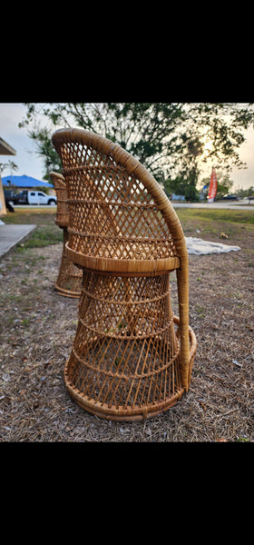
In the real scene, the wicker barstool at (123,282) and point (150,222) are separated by 29.1 cm, point to point.
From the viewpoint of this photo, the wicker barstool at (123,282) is 121.1 cm away.
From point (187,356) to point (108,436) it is 43.5 cm.
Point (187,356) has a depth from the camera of 121.4 cm.
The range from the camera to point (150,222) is 104.1 cm.
